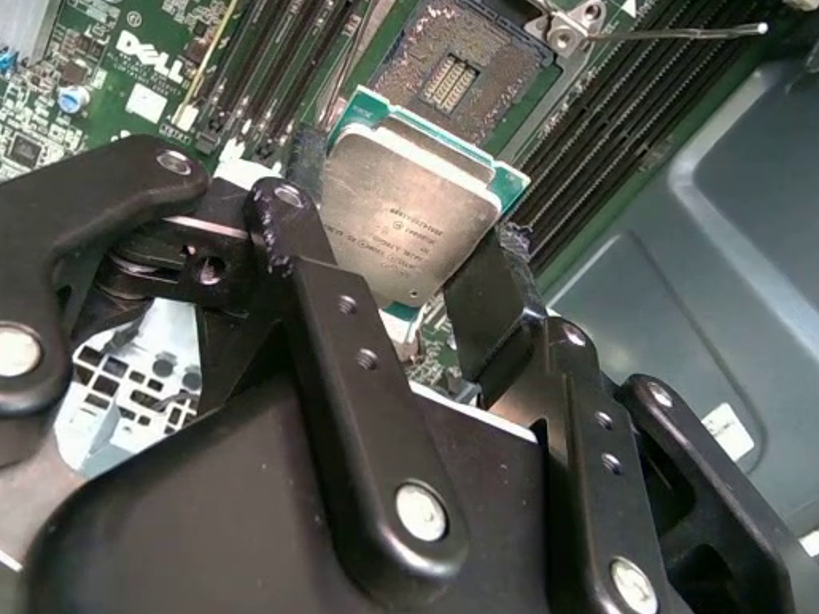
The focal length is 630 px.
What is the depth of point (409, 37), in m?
0.225
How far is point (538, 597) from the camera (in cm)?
7.1
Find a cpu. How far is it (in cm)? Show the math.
Pixel: (409, 215)
Opposite edges: (324, 159), (463, 261)
Size in the image = sqrt((463 - 324)^2 + (261 - 159)^2) = 172 px
Physical size ≈ 4.2 cm
Depth = focal length * physical size / size in the image = 630 * 4.2 / 172 = 15.4 cm
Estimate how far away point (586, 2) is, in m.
0.217
